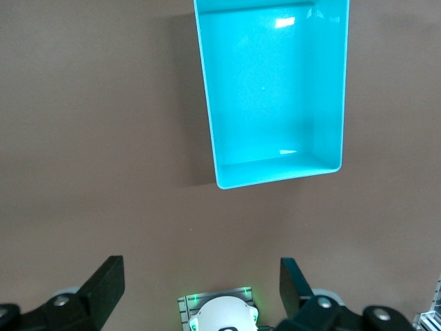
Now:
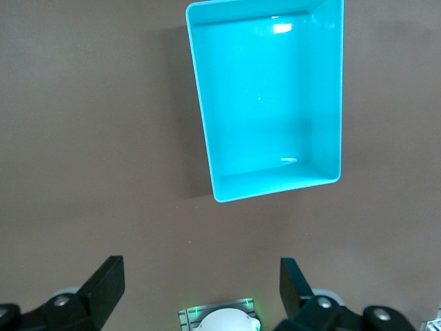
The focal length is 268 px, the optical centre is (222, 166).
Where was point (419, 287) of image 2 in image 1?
[414, 280]
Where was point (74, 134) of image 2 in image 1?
[79, 120]
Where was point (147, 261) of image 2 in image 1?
[148, 248]
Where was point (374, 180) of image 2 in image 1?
[373, 172]
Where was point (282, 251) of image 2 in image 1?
[282, 240]
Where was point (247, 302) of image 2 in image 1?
[245, 291]
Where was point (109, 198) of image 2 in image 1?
[112, 184]
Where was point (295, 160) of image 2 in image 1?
[295, 152]
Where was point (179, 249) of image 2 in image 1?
[180, 237]
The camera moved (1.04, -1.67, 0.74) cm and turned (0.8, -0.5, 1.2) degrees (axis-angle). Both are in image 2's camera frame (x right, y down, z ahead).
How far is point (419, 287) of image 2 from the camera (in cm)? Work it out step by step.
In image 1: (414, 280)
Lens distortion: small
With the camera's turn undone = (414, 280) rotated by (-0.8, 0.5, -1.2) degrees = (421, 281)
Parallax in y = 281 − 287 = -6 px, too small to triangulate
Estimated depth ≈ 76.0 cm
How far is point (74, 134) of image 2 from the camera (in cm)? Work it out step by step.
In image 1: (79, 120)
Lens distortion: small
With the camera's turn undone = (79, 120) rotated by (-0.8, 0.5, -1.2) degrees = (81, 127)
Parallax in x = 81 − 74 = 7 px, too small to triangulate
Estimated depth ≈ 51.2 cm
